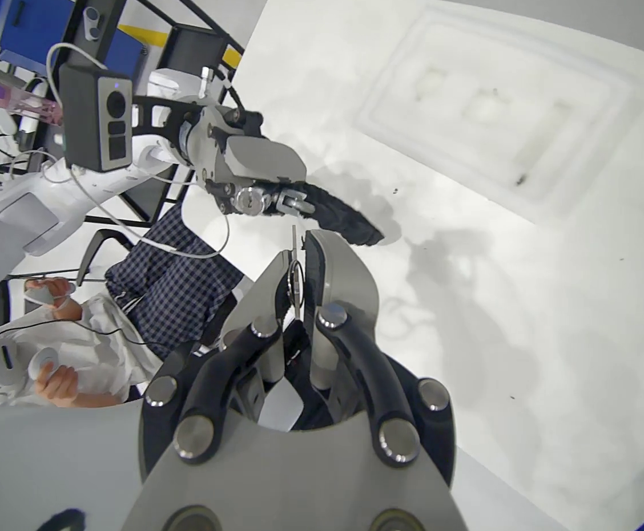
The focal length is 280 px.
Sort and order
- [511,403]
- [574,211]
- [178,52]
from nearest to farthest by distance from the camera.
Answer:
[574,211] → [511,403] → [178,52]

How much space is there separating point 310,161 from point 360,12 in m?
0.280

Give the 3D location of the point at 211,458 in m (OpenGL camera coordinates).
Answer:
(-0.022, -0.039, -0.054)

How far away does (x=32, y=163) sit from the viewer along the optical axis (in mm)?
865

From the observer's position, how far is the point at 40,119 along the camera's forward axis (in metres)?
0.713

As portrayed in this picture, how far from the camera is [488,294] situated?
0.407 m

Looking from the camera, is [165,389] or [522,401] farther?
[522,401]

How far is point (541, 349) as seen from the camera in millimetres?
382

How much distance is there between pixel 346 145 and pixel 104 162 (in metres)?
0.397

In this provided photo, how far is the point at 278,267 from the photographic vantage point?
0.117 m

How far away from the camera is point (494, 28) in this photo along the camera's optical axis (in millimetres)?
359

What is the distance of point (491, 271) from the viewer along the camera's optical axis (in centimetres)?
40.4

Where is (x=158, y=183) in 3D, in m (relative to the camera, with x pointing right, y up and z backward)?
(-0.661, 0.329, -1.028)

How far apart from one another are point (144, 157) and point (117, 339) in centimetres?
65.7

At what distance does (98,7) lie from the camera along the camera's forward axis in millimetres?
634

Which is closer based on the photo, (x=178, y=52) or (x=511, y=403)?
(x=511, y=403)

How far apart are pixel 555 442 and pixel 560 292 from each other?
0.211 metres

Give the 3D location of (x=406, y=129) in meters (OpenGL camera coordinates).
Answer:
(0.132, 0.214, -0.416)

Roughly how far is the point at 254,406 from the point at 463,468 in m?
1.226

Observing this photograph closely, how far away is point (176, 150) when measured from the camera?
26.8 centimetres

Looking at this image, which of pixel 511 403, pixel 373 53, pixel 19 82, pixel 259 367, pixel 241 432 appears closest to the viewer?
pixel 241 432

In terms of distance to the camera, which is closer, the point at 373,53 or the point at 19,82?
the point at 373,53

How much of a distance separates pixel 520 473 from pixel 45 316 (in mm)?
1153
